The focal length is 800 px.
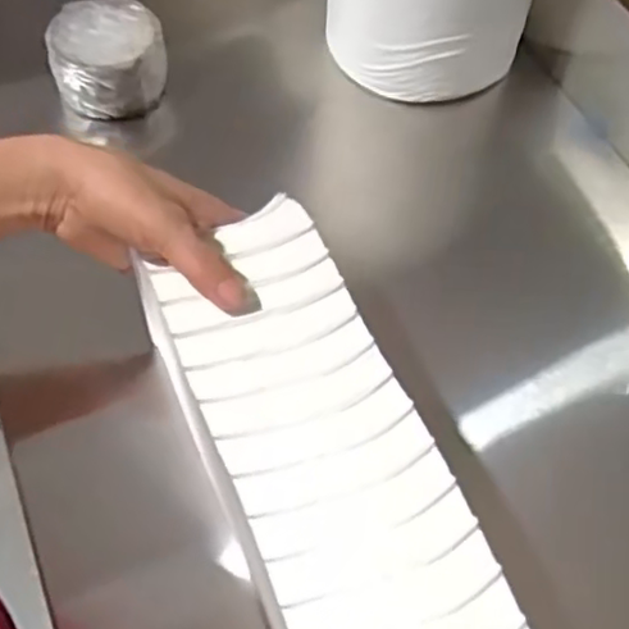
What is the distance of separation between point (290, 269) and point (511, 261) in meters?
0.335

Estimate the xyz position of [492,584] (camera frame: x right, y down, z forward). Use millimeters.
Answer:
(80, 119, 360)

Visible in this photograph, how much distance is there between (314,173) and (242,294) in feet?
1.109

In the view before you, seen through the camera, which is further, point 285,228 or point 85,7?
point 85,7

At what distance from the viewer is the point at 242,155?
2.414ft

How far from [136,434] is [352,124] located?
31.9cm

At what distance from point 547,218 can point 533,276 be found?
58 millimetres

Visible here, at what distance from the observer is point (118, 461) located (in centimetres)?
64.8

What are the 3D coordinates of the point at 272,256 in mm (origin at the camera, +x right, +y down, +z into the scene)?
(-23, -33, 443)

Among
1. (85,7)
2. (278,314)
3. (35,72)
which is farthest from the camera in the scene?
(35,72)

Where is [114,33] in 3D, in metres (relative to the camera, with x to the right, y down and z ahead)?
(-0.153, -0.217, 0.604)

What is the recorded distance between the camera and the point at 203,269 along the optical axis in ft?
1.346

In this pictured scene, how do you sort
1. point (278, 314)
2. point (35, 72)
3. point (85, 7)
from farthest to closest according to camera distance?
point (35, 72) → point (85, 7) → point (278, 314)

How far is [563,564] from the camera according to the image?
25.04 inches

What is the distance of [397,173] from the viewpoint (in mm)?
716

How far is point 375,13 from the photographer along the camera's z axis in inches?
23.30

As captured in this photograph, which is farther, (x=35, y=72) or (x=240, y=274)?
(x=35, y=72)

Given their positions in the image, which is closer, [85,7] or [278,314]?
[278,314]

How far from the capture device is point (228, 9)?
0.844 meters

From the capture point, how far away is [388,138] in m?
0.692

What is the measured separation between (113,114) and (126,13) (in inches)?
3.17

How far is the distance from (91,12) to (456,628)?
0.512 meters

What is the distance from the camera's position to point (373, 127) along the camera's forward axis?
0.688 meters
